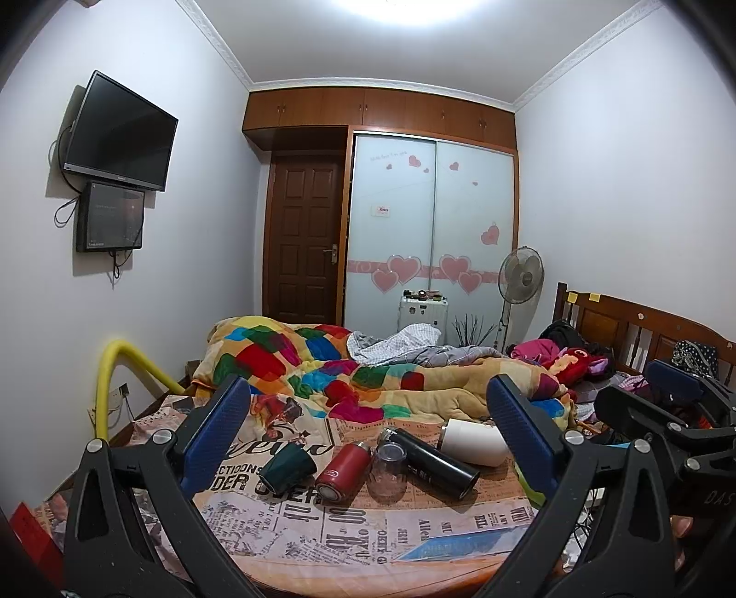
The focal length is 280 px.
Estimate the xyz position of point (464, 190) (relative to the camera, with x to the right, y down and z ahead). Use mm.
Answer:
(829, -917, 2232)

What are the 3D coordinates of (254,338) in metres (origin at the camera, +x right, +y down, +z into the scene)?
(-0.426, 0.155, 0.993)

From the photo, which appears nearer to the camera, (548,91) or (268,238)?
(548,91)

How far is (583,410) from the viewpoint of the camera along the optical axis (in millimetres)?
871

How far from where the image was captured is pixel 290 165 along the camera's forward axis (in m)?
2.796

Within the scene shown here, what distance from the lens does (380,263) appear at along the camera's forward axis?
2.353m

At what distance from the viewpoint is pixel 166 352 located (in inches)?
55.49

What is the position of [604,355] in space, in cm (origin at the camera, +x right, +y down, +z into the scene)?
(111.7, 27.8, 97.3)

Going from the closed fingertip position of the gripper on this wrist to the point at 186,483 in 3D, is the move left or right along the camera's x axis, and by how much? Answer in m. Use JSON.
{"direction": "left", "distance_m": 0.055}

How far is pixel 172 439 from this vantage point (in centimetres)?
6.6

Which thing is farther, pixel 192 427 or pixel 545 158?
pixel 545 158

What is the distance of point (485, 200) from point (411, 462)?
2331 mm

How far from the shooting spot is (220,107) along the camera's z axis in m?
1.615

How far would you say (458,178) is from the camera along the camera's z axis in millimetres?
2215

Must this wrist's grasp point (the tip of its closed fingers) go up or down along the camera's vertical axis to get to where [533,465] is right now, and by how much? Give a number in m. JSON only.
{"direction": "down", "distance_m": 0.022}

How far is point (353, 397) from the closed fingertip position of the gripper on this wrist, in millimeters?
765

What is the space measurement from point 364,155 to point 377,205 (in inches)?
18.29

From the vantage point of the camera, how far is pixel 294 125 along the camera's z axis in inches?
82.82

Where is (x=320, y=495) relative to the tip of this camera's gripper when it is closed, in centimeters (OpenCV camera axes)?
(-7.9, 29.5, 25.0)

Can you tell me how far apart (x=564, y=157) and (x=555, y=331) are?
4.009 feet

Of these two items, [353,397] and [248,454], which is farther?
[353,397]

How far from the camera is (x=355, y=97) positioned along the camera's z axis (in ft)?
6.778

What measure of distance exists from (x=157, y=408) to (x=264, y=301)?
189.6cm

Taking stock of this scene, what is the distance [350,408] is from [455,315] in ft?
5.872

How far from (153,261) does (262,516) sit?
151.1 cm

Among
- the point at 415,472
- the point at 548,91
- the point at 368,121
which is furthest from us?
the point at 368,121

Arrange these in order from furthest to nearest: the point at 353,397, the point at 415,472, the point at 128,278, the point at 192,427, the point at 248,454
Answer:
the point at 128,278
the point at 353,397
the point at 248,454
the point at 415,472
the point at 192,427
